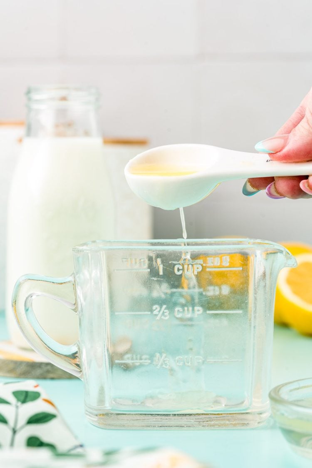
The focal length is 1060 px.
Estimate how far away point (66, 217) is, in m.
0.572
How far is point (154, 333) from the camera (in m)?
0.467
